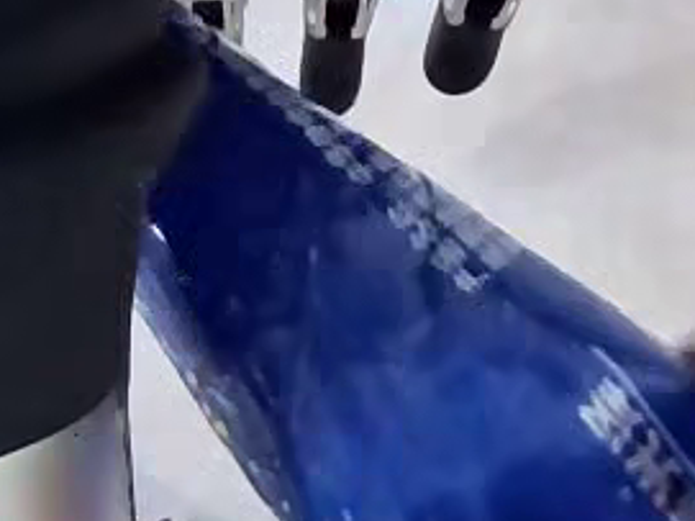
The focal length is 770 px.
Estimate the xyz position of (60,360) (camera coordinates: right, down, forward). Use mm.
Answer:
(-22, 8, 58)

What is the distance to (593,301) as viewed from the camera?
7.1 cm

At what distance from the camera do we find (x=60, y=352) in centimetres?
5.8

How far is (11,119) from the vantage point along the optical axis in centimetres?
4.7

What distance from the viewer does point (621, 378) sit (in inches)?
2.71

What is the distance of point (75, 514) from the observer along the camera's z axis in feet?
0.217

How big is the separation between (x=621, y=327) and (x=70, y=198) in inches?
1.87

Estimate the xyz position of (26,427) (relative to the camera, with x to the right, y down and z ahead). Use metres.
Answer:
(-0.026, 0.013, 0.059)

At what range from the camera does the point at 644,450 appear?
68 millimetres

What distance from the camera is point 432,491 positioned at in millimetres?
70

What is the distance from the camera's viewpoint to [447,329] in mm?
77

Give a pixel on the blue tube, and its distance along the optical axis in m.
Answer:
[419, 386], 0.072 m
